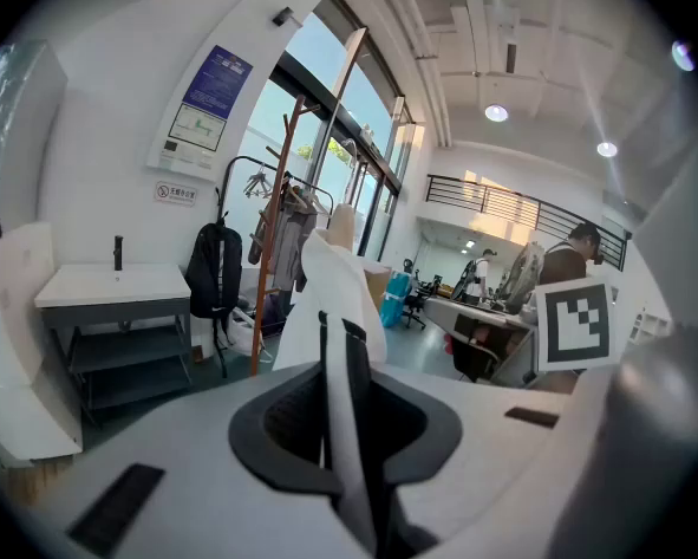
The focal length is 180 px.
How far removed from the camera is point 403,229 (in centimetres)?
400.2

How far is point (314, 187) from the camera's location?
1424mm

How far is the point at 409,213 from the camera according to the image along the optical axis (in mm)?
4022

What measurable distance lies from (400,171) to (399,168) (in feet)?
0.312

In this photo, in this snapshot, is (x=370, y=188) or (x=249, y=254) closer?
(x=249, y=254)

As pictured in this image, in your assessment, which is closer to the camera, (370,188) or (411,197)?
(370,188)

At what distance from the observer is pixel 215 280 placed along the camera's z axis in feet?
2.901

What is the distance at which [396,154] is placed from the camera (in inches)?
128.83

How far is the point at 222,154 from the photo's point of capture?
2.569 feet

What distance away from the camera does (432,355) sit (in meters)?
2.162

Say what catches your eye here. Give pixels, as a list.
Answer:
- white garment (332,287)

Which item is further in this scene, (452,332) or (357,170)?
(357,170)

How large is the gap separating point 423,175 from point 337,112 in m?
3.374

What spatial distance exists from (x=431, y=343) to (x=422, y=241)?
371.1 cm

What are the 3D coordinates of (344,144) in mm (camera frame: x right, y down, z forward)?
(-46, -1757, 1988)

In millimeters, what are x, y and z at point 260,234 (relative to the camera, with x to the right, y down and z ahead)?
(-745, -379, 1375)

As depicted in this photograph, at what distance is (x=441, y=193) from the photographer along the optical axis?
437.0 cm

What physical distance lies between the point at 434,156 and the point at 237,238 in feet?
18.613
